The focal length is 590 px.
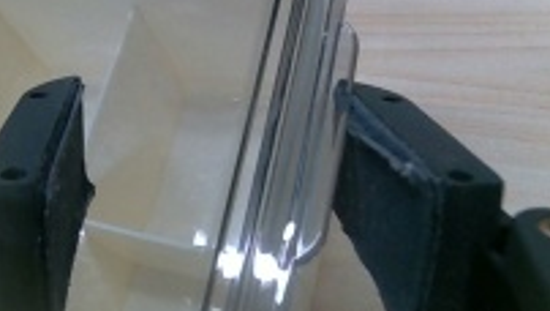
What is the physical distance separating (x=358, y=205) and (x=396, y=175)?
1.3cm

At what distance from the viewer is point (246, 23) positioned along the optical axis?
0.16 meters

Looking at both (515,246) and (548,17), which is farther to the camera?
(548,17)

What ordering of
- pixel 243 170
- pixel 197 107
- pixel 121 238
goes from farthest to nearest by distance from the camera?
pixel 197 107 > pixel 121 238 > pixel 243 170

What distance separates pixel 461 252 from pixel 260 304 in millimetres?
30

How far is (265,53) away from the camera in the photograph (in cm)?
9.3

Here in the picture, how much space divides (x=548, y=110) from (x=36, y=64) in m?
0.16

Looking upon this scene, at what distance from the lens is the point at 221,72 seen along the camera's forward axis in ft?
0.60

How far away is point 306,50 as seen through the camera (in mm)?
92

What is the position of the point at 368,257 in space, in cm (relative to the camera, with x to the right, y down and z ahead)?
(1.3, 1.5, 9.6)

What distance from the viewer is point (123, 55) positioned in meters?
0.16

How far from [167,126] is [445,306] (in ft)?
0.41

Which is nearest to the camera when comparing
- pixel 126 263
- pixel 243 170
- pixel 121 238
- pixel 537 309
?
pixel 537 309

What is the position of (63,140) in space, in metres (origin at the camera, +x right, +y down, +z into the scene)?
(-0.030, -0.002, 0.080)

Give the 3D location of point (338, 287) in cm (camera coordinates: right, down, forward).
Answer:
(1.6, 3.6, 17.3)

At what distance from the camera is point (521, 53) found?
19.0cm

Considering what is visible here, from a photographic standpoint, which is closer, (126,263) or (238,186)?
(238,186)

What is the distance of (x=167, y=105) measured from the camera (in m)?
0.19

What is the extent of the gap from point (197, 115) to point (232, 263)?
10.6cm

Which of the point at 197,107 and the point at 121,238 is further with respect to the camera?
the point at 197,107

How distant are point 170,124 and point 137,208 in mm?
30

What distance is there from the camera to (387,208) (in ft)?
0.29

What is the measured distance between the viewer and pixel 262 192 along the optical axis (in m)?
0.09
